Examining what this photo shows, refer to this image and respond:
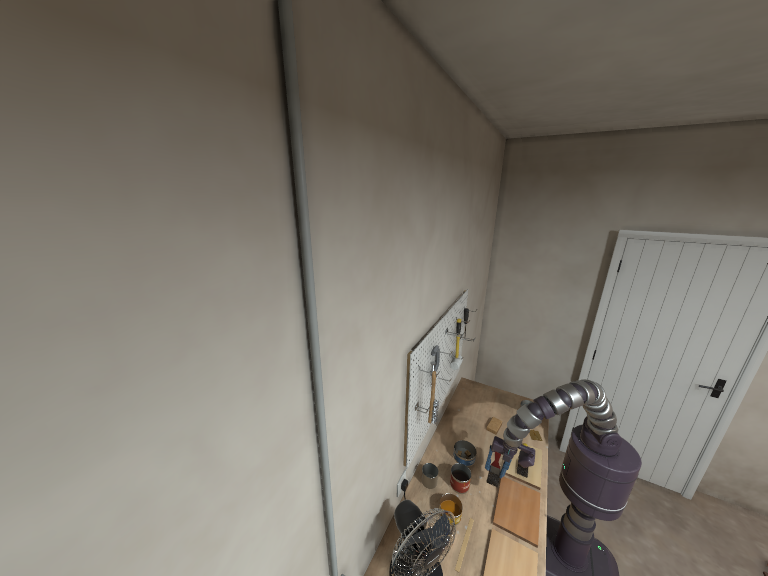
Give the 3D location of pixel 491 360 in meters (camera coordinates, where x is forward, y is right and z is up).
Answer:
(2.858, 1.091, -0.736)

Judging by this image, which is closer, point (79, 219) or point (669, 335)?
point (79, 219)

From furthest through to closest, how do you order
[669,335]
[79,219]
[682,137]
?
[669,335] > [682,137] > [79,219]

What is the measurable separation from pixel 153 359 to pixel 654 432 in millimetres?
3255

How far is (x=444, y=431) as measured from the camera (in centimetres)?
176.2

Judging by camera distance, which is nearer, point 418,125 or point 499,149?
point 418,125

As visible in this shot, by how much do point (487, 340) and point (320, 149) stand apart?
2677 millimetres

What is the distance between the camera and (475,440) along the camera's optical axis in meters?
1.699

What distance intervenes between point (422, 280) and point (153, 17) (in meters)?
0.964

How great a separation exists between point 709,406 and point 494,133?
8.103ft

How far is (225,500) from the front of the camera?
48.1cm

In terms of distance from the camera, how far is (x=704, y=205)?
182.7 centimetres

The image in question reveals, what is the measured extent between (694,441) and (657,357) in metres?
0.713

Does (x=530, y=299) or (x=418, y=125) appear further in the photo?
(x=530, y=299)

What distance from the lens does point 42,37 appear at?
0.788 ft

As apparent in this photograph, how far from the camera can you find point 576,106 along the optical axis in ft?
4.577

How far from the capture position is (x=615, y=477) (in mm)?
1337

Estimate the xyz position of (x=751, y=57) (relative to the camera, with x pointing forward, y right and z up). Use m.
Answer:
(0.880, 1.148, 0.720)

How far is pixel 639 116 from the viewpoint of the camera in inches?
62.04

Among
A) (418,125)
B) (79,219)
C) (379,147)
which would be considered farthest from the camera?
(418,125)

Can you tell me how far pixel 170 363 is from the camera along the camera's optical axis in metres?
0.370

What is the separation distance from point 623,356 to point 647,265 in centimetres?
72.7

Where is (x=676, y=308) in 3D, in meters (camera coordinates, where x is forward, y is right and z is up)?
(1.958, 2.034, -0.143)
